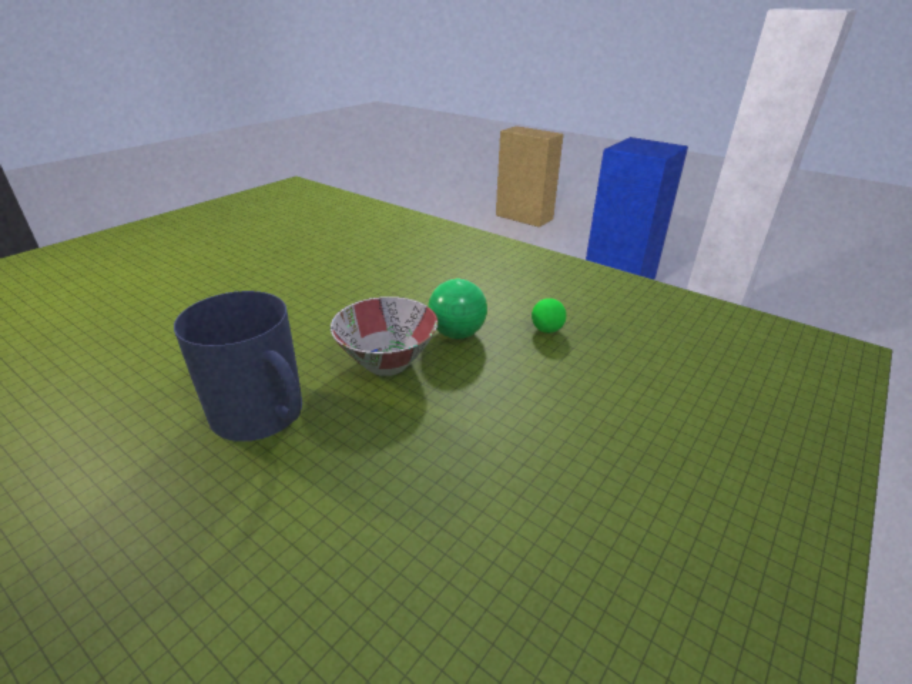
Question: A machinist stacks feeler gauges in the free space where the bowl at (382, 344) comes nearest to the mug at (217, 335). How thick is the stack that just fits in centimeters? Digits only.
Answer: 4

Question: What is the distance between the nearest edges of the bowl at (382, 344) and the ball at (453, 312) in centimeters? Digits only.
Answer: 1

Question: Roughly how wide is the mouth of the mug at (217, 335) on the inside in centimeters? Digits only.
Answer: 9

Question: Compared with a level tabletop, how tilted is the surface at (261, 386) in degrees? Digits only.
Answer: 89

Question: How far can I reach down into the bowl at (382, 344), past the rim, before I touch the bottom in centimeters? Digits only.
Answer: 5

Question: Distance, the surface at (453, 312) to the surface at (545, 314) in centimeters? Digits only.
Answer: 11

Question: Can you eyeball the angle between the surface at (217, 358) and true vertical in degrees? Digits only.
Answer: 0

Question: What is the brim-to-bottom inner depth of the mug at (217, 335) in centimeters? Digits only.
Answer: 10

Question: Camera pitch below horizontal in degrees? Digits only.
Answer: 34

